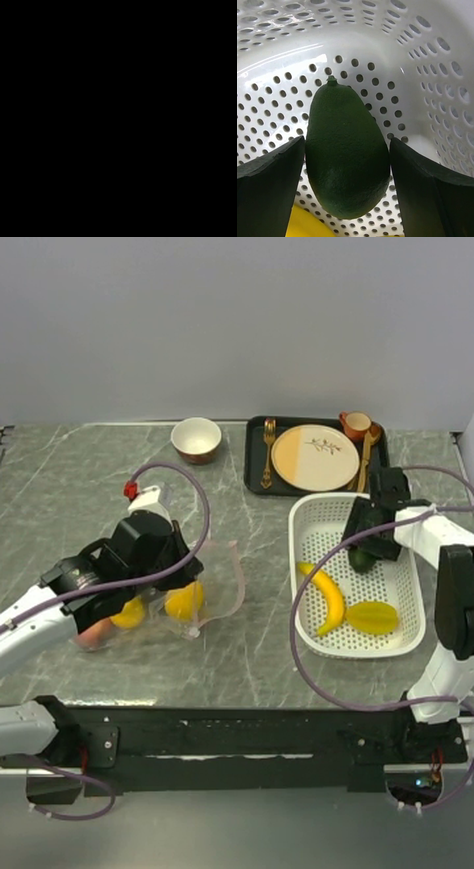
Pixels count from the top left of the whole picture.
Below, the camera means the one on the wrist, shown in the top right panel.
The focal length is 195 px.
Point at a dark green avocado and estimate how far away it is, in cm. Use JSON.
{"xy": [346, 168], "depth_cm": 10.9}
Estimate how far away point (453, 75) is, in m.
0.085
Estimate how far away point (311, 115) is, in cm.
13.8
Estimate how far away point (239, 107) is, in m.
0.171
